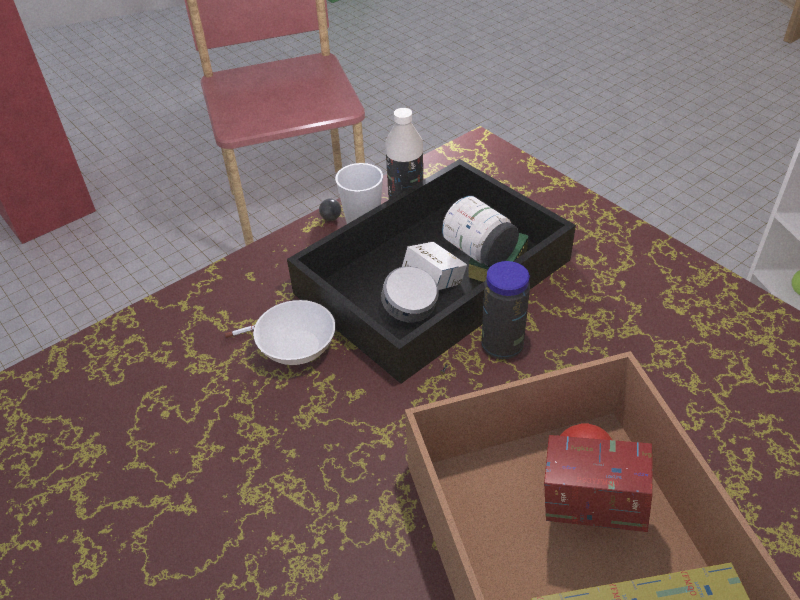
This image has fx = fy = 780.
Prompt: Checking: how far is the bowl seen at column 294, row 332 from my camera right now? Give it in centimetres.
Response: 120

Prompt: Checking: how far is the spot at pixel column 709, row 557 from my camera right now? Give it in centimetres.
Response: 90

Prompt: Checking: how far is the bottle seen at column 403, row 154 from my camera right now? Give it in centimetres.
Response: 132

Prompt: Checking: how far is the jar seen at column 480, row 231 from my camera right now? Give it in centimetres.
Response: 119

